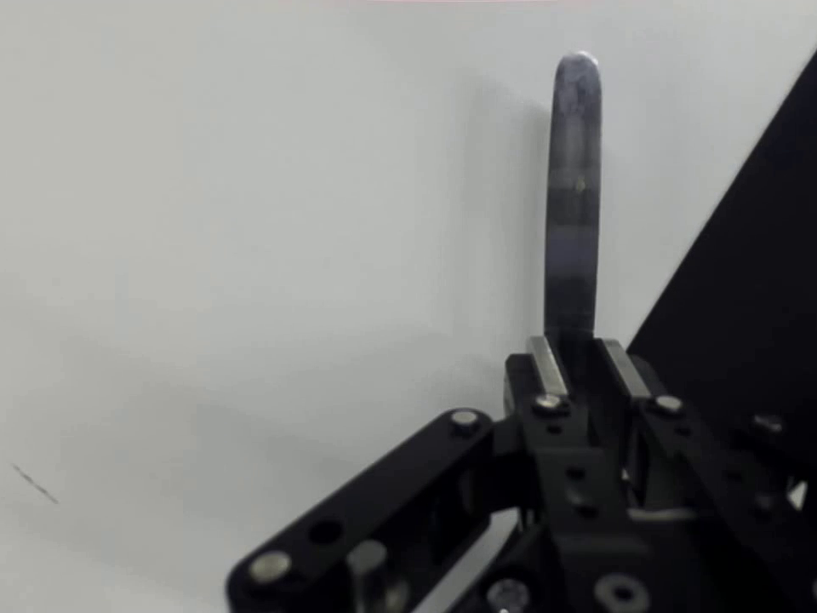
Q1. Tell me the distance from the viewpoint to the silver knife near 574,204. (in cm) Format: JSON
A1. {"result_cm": 16.4}

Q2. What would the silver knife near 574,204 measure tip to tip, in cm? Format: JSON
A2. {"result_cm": 7.7}

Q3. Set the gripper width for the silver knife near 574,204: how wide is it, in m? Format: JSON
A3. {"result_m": 0.015}

